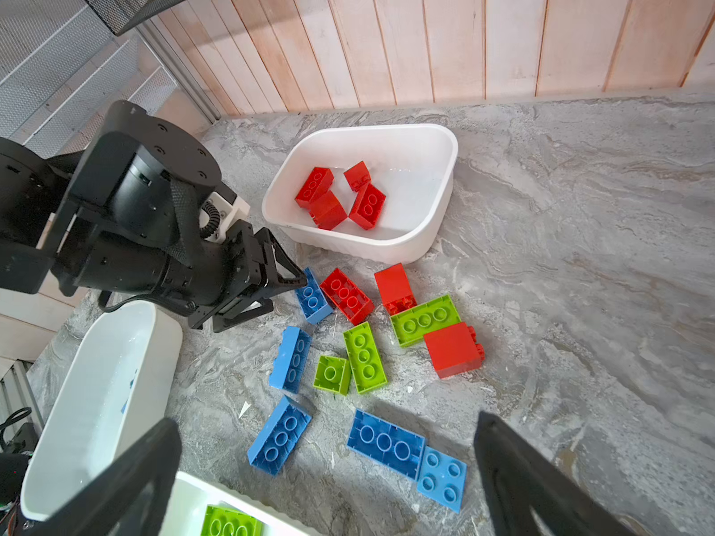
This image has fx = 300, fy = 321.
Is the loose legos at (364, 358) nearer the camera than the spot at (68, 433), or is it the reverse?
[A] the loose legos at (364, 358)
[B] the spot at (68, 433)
A
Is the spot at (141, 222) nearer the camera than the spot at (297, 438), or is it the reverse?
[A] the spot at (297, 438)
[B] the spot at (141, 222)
B
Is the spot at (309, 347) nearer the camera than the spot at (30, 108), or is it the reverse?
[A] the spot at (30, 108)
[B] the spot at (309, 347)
B
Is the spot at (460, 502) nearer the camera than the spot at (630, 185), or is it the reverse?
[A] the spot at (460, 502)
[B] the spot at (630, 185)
A
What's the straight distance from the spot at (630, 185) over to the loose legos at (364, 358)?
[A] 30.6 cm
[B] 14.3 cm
A
